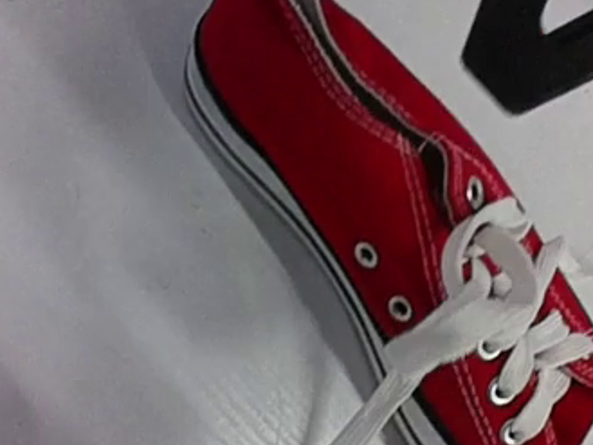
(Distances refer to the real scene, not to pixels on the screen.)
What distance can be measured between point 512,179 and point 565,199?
3.2 centimetres

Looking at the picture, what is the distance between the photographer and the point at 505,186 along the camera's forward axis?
191mm

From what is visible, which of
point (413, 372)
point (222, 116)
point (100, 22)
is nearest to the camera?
point (413, 372)

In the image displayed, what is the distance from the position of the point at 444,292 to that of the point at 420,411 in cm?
4.6

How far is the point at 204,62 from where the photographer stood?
0.198 meters

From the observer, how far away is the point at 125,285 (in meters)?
0.199

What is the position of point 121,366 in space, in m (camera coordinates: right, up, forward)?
(-0.057, -0.047, 0.191)

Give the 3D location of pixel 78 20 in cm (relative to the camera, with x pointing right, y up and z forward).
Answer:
(-8.5, 7.7, 21.9)

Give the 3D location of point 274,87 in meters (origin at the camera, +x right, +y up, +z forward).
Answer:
(-0.007, 0.040, 0.180)

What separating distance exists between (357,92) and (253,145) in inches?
1.51

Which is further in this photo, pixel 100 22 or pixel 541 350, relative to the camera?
pixel 100 22

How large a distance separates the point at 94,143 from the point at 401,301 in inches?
4.64

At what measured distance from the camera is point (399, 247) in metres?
0.174

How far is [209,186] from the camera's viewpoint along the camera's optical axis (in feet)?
0.714

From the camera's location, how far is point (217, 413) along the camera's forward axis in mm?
196

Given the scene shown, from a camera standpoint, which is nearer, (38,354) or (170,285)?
(38,354)

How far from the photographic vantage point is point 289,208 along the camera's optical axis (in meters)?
0.205

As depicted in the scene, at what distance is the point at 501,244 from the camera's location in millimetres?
164

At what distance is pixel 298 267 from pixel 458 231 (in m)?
0.070

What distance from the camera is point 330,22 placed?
0.631ft

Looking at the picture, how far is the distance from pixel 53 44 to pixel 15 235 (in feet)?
0.243

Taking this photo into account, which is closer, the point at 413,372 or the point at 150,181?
the point at 413,372

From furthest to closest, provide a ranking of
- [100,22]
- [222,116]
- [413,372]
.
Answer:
[100,22], [222,116], [413,372]
